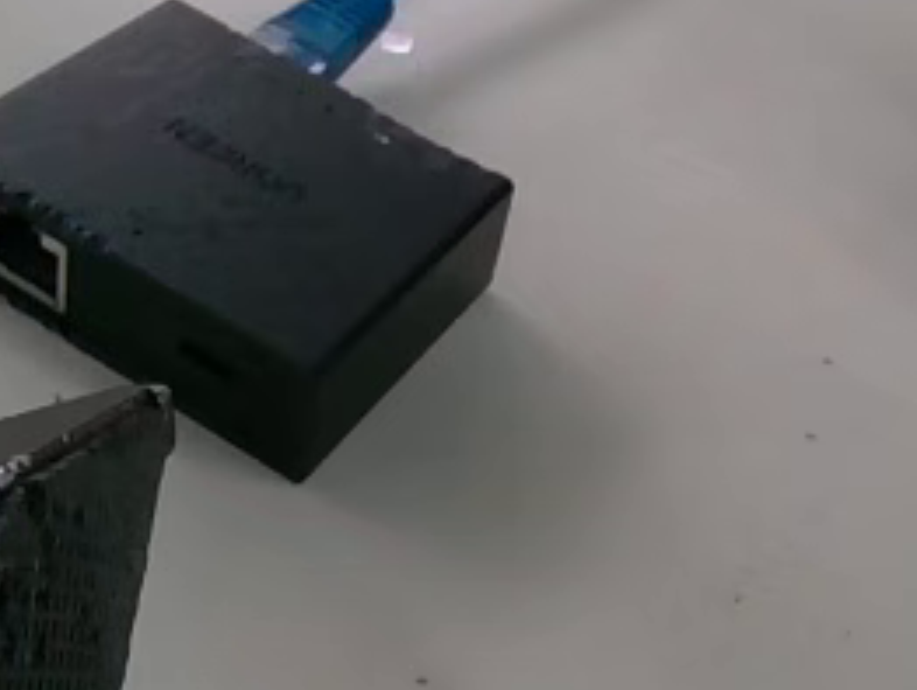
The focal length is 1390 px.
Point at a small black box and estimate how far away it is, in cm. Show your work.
Location: (211, 215)
Opposite edges: (16, 91), (424, 345)
Size in the image = √((424 − 16)² + (345 − 91)²) = 481 px
True size ≈ 5.8 cm
Depth = focal length × true size ÷ size in the image = 1390 × 5.8 ÷ 481 = 16.8 cm
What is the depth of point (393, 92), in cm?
21.6
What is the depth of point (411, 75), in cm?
22.0
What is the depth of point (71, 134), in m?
0.165
